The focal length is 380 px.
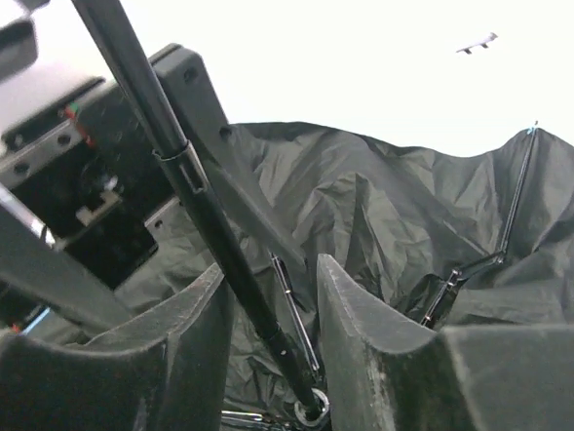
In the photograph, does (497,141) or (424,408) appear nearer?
(424,408)

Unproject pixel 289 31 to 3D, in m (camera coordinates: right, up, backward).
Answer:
(0.005, 0.288, -0.595)

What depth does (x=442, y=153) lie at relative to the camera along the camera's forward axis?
1.645ft

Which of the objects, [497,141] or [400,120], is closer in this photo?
[497,141]

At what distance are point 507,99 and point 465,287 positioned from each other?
1.164 ft

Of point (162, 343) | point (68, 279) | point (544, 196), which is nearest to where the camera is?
point (162, 343)

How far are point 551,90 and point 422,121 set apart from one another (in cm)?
18.1

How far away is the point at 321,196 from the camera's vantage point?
503 mm

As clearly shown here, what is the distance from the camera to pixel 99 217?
0.186 metres

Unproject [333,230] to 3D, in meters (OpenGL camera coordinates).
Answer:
(0.057, -0.018, -0.464)

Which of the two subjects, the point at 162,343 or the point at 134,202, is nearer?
the point at 162,343

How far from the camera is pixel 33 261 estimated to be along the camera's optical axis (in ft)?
0.487

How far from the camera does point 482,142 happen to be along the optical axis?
49.7 centimetres

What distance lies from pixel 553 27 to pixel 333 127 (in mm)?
341

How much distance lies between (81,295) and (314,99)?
1.818ft

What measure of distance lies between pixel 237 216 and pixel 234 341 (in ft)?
0.356

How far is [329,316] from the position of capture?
87 mm

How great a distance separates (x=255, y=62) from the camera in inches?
24.41

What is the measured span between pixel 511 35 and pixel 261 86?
0.421m

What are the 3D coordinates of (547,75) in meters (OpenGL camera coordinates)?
(0.380, 0.204, -0.547)

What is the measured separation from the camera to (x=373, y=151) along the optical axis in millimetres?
513

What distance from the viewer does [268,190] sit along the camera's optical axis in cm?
52.9

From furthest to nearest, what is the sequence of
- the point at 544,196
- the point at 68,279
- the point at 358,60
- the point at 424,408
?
the point at 358,60 → the point at 544,196 → the point at 68,279 → the point at 424,408
